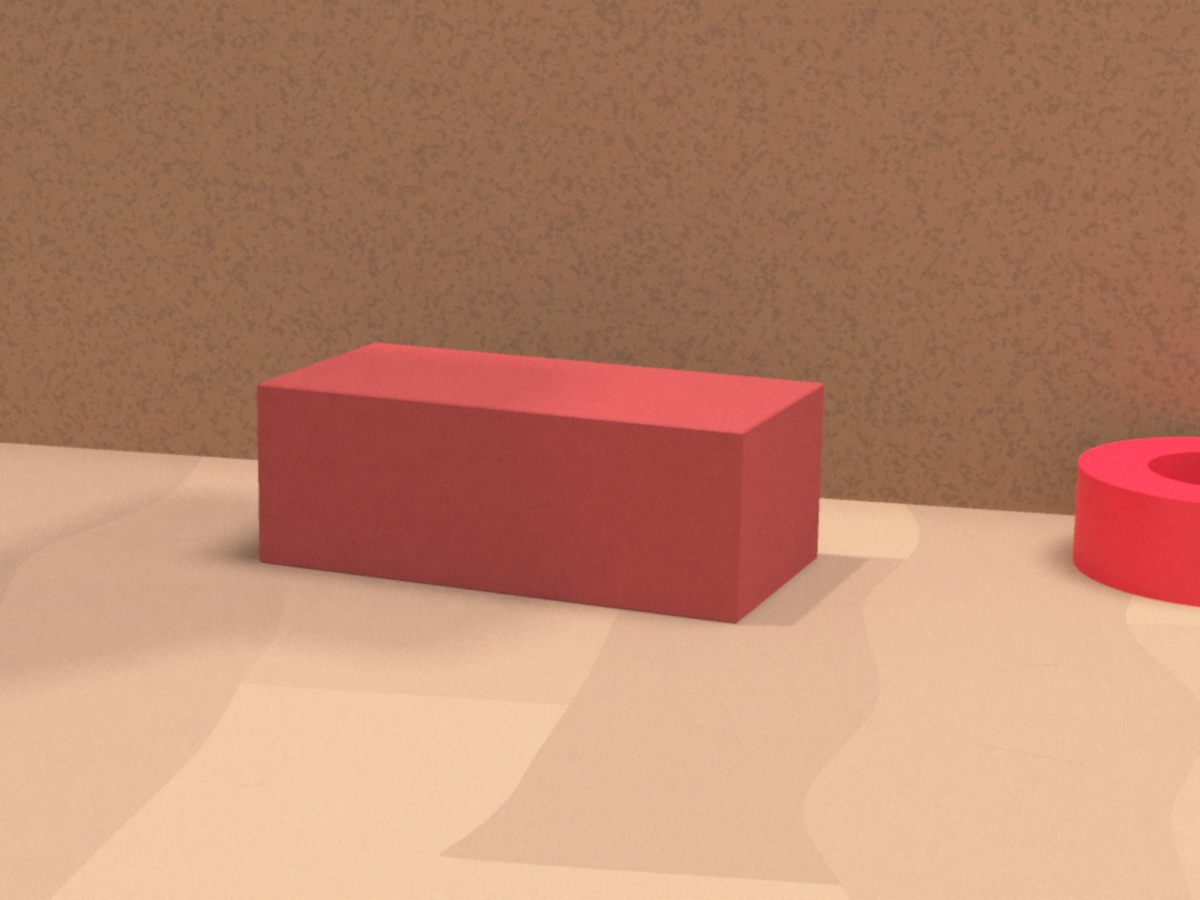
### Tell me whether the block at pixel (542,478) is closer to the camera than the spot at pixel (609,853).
no

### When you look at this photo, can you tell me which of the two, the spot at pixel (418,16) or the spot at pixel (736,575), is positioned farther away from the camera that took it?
the spot at pixel (418,16)

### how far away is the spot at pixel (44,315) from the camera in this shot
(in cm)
~54.5 cm

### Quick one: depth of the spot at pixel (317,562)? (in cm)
~45.5 cm

